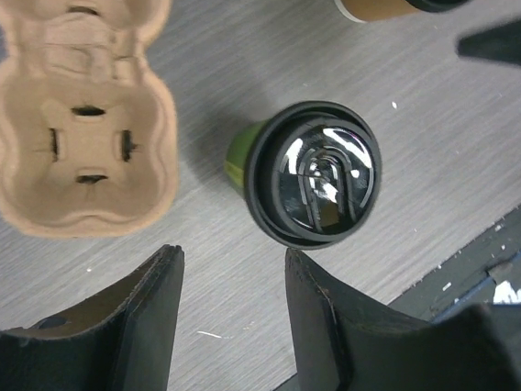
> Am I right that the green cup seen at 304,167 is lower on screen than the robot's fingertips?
no
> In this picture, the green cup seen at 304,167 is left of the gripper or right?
right
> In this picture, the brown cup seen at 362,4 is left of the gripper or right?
right
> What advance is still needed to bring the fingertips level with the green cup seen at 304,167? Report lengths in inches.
2.5
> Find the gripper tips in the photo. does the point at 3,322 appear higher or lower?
lower
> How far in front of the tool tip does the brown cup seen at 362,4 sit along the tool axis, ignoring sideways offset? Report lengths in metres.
0.214
